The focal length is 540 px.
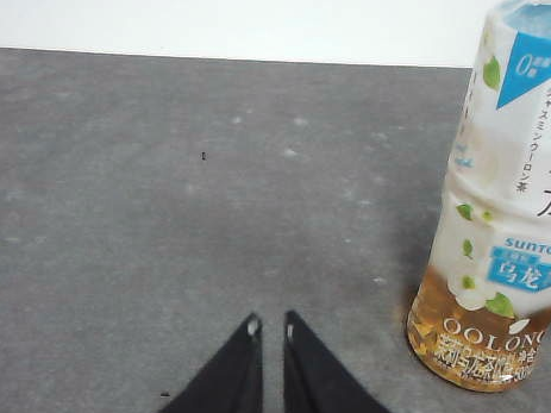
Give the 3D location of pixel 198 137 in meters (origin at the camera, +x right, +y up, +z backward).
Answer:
(-0.072, 0.065, -0.505)

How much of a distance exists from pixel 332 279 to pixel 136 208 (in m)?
0.155

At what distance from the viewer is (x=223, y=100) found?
590 millimetres

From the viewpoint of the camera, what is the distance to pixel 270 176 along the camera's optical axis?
44.9cm

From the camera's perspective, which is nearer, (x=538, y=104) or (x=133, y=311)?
(x=538, y=104)

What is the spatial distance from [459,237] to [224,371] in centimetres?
17.1

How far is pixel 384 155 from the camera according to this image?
494 mm

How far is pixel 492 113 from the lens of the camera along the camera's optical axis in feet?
0.675

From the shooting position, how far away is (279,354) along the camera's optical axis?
287 millimetres

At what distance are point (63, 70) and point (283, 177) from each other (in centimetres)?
35.3

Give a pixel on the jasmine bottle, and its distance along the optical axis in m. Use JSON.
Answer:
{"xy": [527, 151], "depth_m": 0.201}

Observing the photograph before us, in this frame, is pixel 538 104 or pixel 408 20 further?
pixel 408 20

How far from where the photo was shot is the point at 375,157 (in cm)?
49.0

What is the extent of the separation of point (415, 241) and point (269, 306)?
12.6 centimetres

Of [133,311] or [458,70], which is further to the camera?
[458,70]

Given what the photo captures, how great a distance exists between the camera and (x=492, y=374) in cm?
26.2

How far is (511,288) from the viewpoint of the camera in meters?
0.234

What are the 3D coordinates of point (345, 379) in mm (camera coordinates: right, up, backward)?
(12, -29, -90)
